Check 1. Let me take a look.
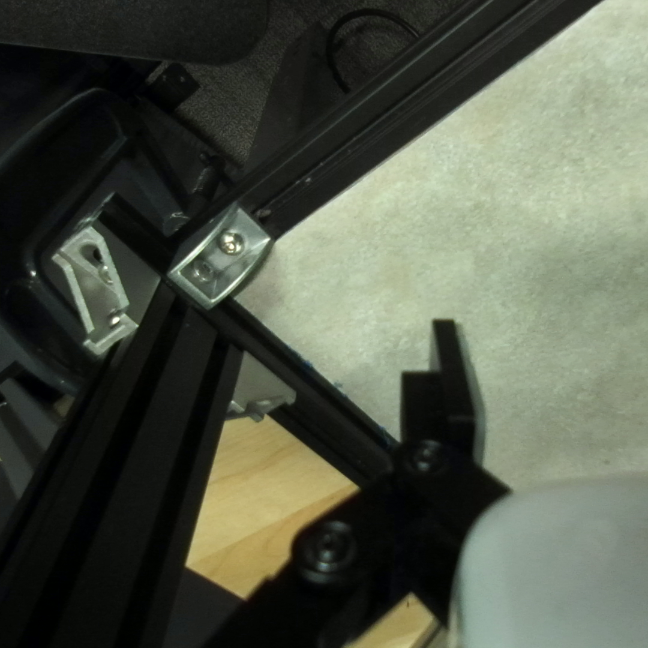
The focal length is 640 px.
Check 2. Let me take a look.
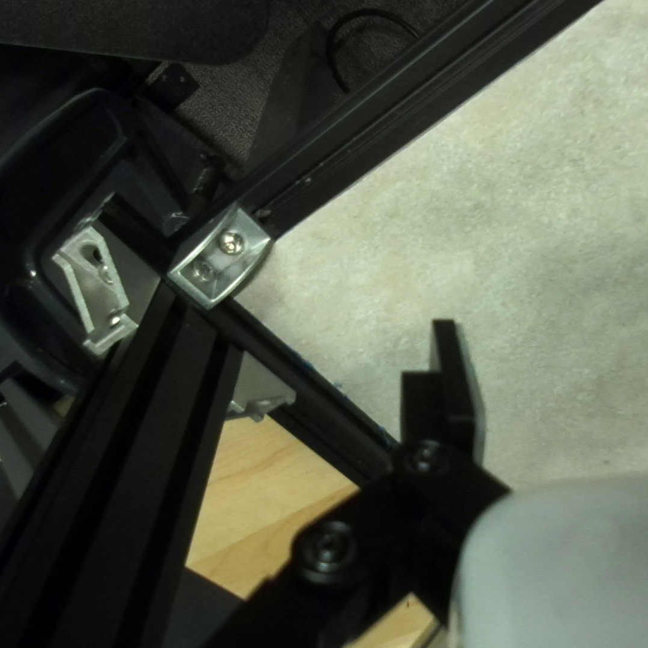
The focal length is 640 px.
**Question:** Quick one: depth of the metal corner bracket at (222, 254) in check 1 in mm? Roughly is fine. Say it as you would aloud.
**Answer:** two hundred twenty-six millimetres

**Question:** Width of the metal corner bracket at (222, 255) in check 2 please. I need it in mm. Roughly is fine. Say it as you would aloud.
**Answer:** twenty millimetres

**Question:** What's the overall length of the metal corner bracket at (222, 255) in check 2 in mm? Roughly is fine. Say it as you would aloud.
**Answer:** thirty-five millimetres

